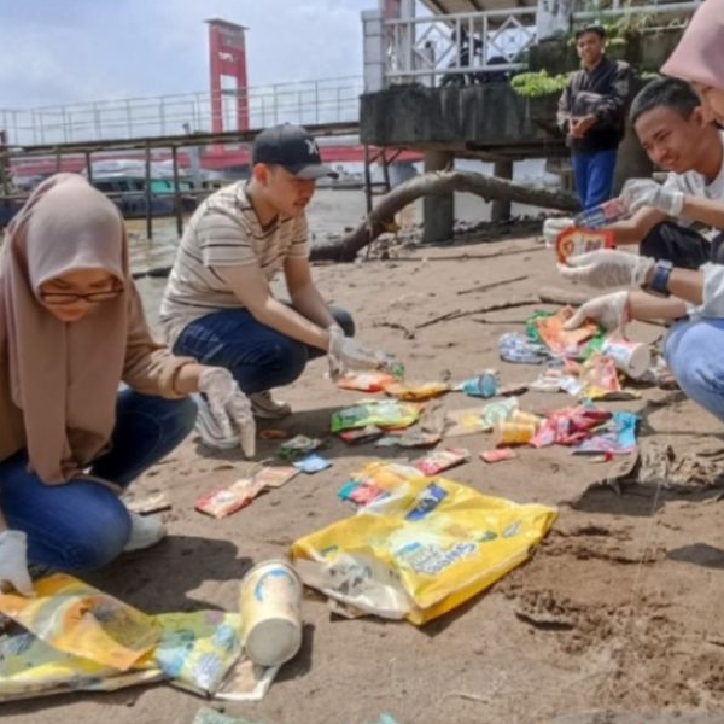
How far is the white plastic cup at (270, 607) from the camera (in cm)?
156.2
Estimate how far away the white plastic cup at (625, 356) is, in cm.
315.2
